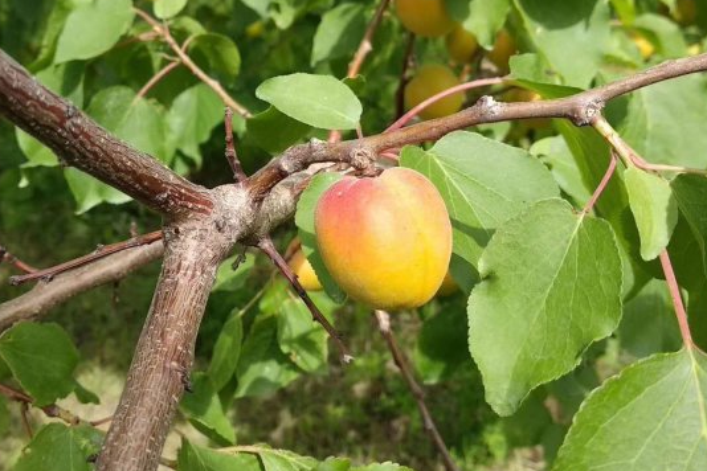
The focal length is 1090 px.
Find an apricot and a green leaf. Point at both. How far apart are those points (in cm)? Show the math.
Apricot: pixel (384, 238), depth ≈ 36.4 cm
Green leaf: pixel (540, 299), depth ≈ 36.3 cm
Gap in the image plane ≈ 5.5 cm
Depth gap = 36.4 - 36.3 = 0.1 cm
Distance = sqrt(gap in the image plane^2 + depth gap^2) = sqrt(5.5^2 + 0.1^2) = 5.5 cm
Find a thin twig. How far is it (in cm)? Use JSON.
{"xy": [86, 258], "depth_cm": 37.6}
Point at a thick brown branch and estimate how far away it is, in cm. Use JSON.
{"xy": [502, 113], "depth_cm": 37.6}
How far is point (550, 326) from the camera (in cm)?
36.0
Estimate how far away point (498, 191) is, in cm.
39.3
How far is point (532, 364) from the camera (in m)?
0.355
